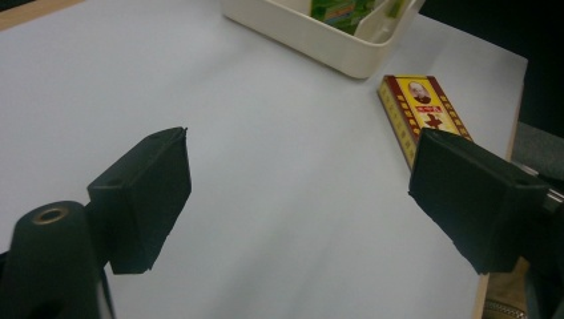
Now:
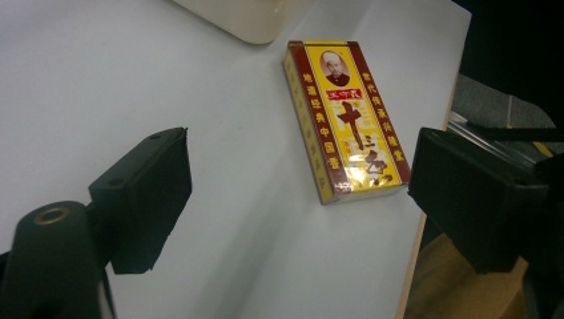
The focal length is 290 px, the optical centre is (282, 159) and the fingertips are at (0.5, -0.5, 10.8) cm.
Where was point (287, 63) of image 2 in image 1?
[383, 90]
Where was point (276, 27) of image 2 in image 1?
[373, 66]
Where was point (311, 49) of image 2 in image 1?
[401, 80]
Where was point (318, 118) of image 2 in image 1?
[411, 123]
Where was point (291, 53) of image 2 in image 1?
[386, 83]
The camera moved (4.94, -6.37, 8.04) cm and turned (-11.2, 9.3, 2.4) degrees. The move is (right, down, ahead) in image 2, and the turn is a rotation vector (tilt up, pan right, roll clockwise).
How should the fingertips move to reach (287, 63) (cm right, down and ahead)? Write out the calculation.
Same point in image 1: (383, 90)
Lens distortion: small
Corrected for the turn = (383, 90) rotated by (11.2, -9.3, -2.4) degrees = (333, 27)
Parallax in x = 333 − 287 = 46 px
Pixels from centre = 333 − 282 = 51 px
Depth = (focal length × move right − pixels from centre × move ahead) ÷ parallax = (290 × 4.94 − 51 × 8.04) ÷ 46 = (1432.6 − 410.04) ÷ 46 = 1022.56 ÷ 46 = 22.2 cm
Right of the camera = (x − centre x) × depth ÷ focal length = (287 − 282) × 22.2 ÷ 290 = 0.4 cm
Down from the camera = (y − centre y) × depth ÷ focal length = (63 − 159) × 22.2 ÷ 290 = -7.3 cm
From the fingertips = (right, down, depth) − fingertips = (0.4, -7.3, 22.2) − (0.5, -0.5, 10.8) = (-0.1, -6.8, 11.4) cm
Between the fingers? no
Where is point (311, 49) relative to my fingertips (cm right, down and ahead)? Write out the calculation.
Same point in image 1: (401, 80)
Lens distortion: small
Corrected for the turn = (401, 80) rotated by (11.2, -9.3, -2.4) degrees = (351, 17)
Parallax in x = 351 − 311 = 40 px
Pixels from centre = 351 − 282 = 69 px
Depth = (focal length × move right − pixels from centre × move ahead) ÷ parallax = (290 × 4.94 − 69 × 8.04) ÷ 40 = (1432.6 − 554.76) ÷ 40 = 877.84 ÷ 40 = 21.9 cm
Right of the camera = (x − centre x) × depth ÷ focal length = (311 − 282) × 21.9 ÷ 290 = 2.2 cm
Down from the camera = (y − centre y) × depth ÷ focal length = (49 − 159) × 21.9 ÷ 290 = -8.3 cm
From the fingertips = (right, down, depth) − fingertips = (2.2, -8.3, 21.9) − (0.5, -0.5, 10.8) = (1.7, -7.8, 11.1) cm
Between the fingers? no
